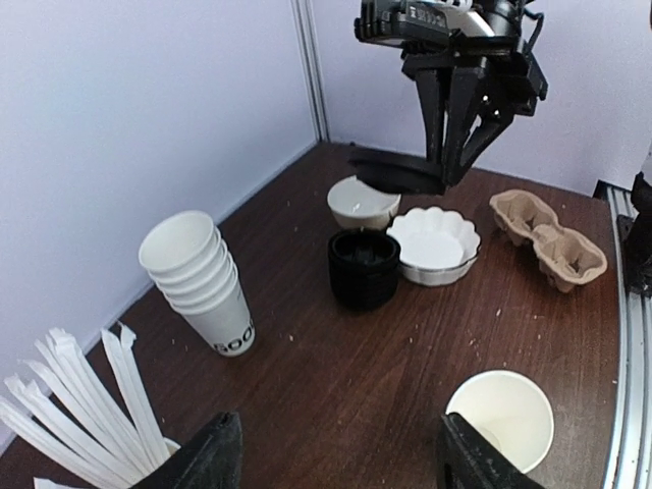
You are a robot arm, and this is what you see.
Query: Reading the picture as a north-up map, is the top cup seen at <179, 243> further south than the white coffee cup seen at <501, 402>?
Result: no
Query: Sweeping the top cup seen at <179, 243> away from the white coffee cup seen at <501, 402> means moving it which way in the image, left or right?
Result: left
Query: Quick one: tapping the top cup seen at <179, 243> to move it farther from the white coffee cup seen at <501, 402>. right or left side, as seen in the image?
Result: right
